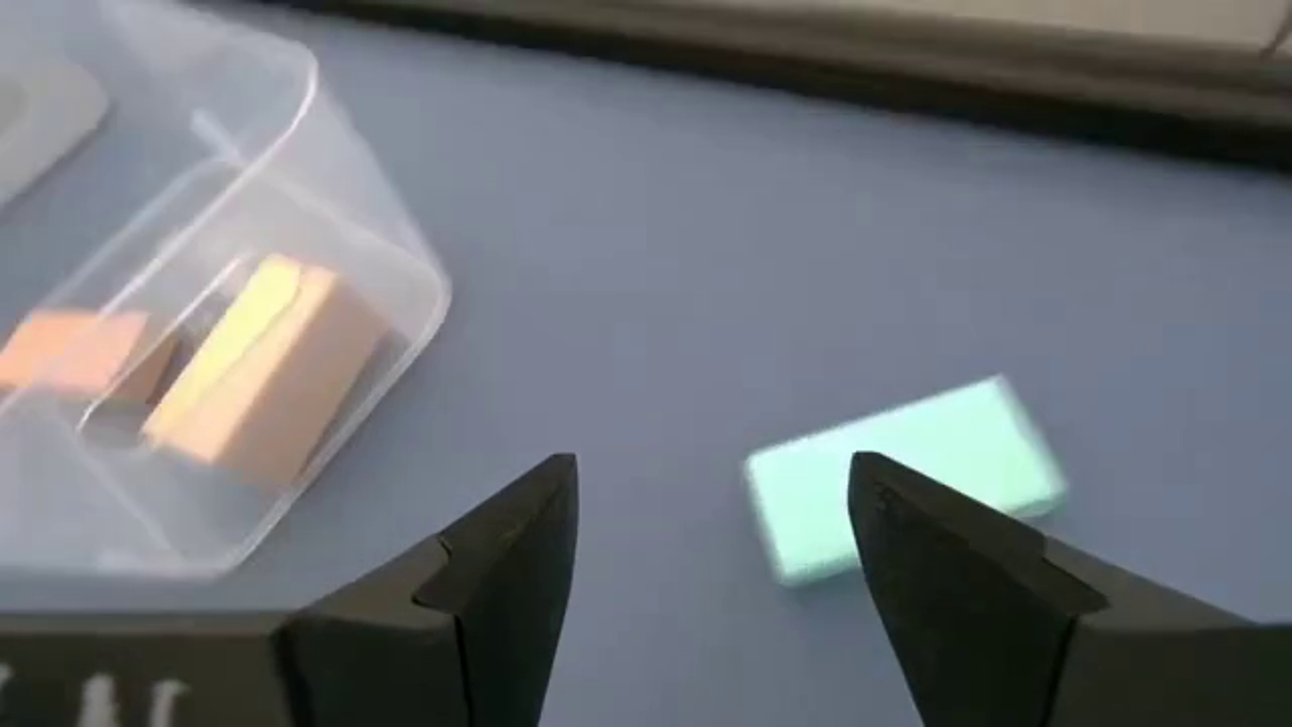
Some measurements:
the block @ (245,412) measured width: 3.9 cm
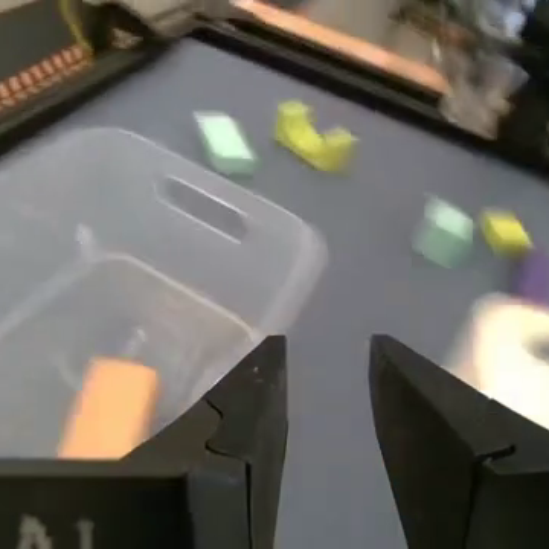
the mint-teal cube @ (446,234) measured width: 4.0 cm
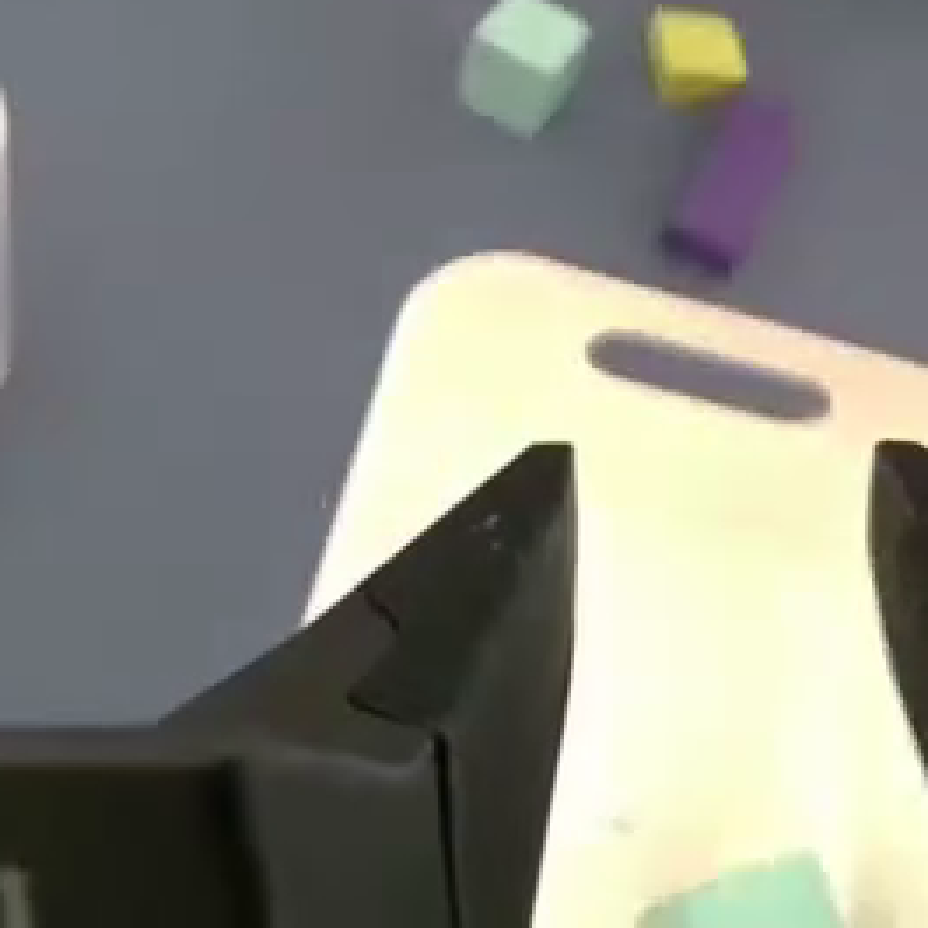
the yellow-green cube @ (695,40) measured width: 3.3 cm
